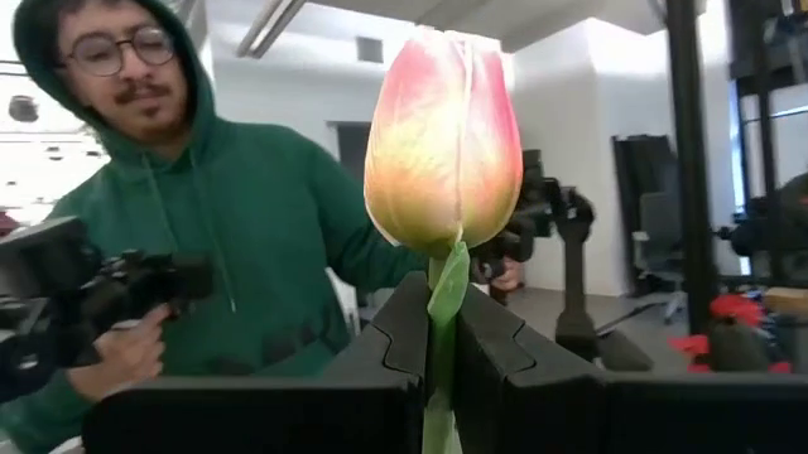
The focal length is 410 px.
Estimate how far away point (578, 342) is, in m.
0.867
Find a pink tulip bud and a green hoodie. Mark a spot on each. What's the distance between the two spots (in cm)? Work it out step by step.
Pink tulip bud: pixel (445, 149), depth ≈ 7.9 cm
Green hoodie: pixel (254, 203), depth ≈ 62.5 cm
Difference in the image plane ≈ 23.6 cm
Depth difference = 62.5 - 7.9 = 54.6 cm
Total distance = √(difference in the image plane² + depth difference²) = √(23.6² + 54.6²) = 59.5 cm
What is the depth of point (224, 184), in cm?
60.7
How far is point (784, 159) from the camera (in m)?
3.085
